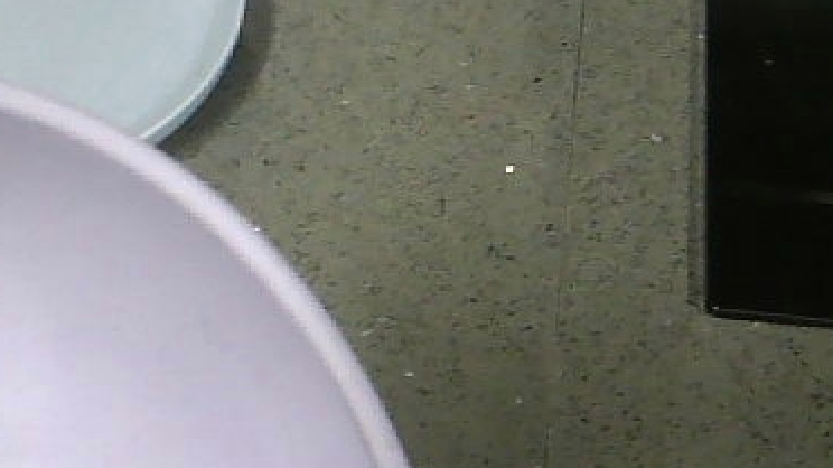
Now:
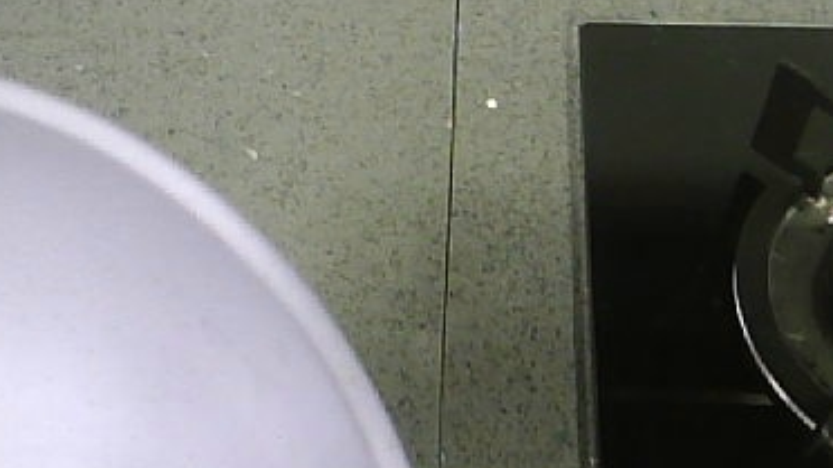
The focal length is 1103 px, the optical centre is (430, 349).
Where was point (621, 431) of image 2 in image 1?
[726, 19]
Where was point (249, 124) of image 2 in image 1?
out of view
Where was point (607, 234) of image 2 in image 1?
out of view
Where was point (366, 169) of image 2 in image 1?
out of view
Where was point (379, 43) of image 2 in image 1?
out of view
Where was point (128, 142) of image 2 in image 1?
moved
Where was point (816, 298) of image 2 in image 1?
out of view
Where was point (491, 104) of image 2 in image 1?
out of view
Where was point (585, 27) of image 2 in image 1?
out of view
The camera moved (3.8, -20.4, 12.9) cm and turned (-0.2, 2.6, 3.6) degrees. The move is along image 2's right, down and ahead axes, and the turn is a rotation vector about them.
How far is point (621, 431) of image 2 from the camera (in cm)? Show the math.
Match in image 1: (726, 19)
Lens distortion: small
Corrected for the turn = (726, 19) rotated by (0.2, -2.6, -3.6) degrees = (652, 2)
Parallax in y = 2 − 431 = -429 px
Pixels from centre = 2 − 349 = -347 px
Depth = (focal length × move down − pixels from centre × move ahead) / parallax = (1103 × (-20.4) − (-347) × 12.9) / (-429) = (-22501.2 − (-4476.3)) / (-429) = -18024.9 / (-429) = 42.0 cm
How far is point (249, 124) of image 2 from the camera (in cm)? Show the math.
Match in image 1: out of view, so can't triangulate
Estimated depth ≈ 51.4 cm
